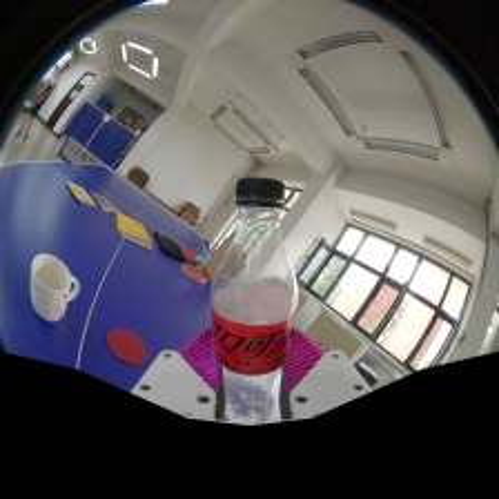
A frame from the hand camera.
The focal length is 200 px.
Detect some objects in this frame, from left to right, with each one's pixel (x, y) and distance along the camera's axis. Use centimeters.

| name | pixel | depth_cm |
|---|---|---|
| red round coaster | [125, 346] | 29.2 |
| yellow book | [130, 228] | 84.9 |
| brown chair | [139, 177] | 484.9 |
| black table tennis paddle | [165, 243] | 106.6 |
| brown chair | [188, 212] | 611.6 |
| red round coaster | [190, 270] | 99.8 |
| red round coaster | [190, 257] | 120.7 |
| cardboard box | [212, 263] | 121.2 |

